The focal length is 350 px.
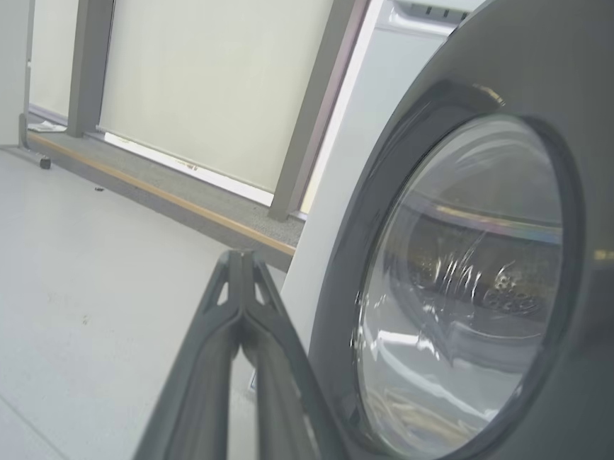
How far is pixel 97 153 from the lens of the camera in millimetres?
1603

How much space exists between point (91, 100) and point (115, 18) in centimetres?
43.3

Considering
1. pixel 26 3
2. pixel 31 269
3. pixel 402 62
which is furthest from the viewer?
pixel 26 3

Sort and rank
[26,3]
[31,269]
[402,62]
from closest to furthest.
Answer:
[402,62]
[31,269]
[26,3]

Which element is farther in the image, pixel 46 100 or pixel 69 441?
pixel 46 100

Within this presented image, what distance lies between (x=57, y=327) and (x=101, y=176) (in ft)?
3.326

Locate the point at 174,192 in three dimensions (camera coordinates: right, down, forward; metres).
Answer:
(-0.595, -0.169, 1.501)

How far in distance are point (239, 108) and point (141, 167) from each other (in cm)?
56.9

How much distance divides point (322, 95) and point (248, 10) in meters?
0.515

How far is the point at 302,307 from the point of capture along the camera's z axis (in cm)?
63.0

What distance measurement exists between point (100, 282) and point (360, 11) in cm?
127.0

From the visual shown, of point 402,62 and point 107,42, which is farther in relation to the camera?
point 107,42

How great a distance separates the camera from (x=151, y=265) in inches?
43.25

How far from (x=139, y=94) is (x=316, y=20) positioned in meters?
0.949

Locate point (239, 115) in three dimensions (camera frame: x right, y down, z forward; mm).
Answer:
(-307, -525, 1557)

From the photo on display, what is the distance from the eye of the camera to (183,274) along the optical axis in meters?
1.121

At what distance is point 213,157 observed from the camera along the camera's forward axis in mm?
1666

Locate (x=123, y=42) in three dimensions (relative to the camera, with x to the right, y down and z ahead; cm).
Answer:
(-91.9, -95.1, 160.5)

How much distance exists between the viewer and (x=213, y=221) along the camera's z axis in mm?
1451

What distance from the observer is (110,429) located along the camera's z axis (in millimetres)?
565

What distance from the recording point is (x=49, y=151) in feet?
5.018

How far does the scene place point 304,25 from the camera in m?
1.372

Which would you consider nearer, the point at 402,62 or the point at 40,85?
the point at 402,62
